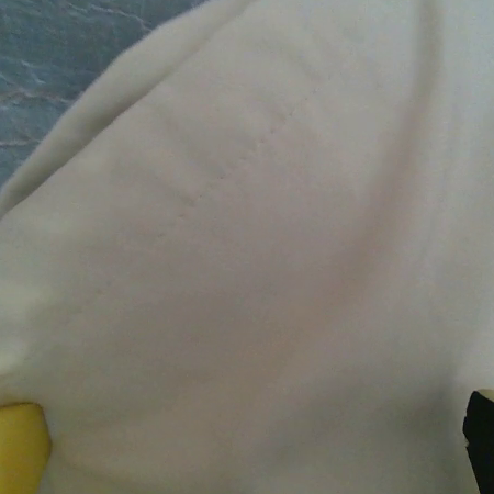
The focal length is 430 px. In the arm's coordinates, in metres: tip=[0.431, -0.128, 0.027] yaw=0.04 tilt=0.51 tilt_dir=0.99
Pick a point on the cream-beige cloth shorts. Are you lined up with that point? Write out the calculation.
Cream-beige cloth shorts: at (264, 233)
Going straight down, the gripper lands at: (234, 390)
Error right in the picture ≈ 0.008 m
Error up in the picture ≈ 0.040 m
Picture right, in the arm's axes = (cos(yaw), sin(yaw)) = (cos(0.04), sin(0.04)) = (0.999, 0.040)
Picture up, in the arm's axes = (-sin(yaw), cos(yaw)) = (-0.040, 0.999)
Move = error right * picture right + error up * picture up = 0.008 * (0.999, 0.040) + 0.040 * (-0.040, 0.999) = (0.006, 0.040) m
New position = tip + move = (0.431, -0.128) + (0.006, 0.040) = (0.437, -0.088) m
Length of the move = sqrt(0.006^2 + 0.040^2) = 0.040 m
Lined up (within 0.02 m)? 0.040 >= 0.02, so no
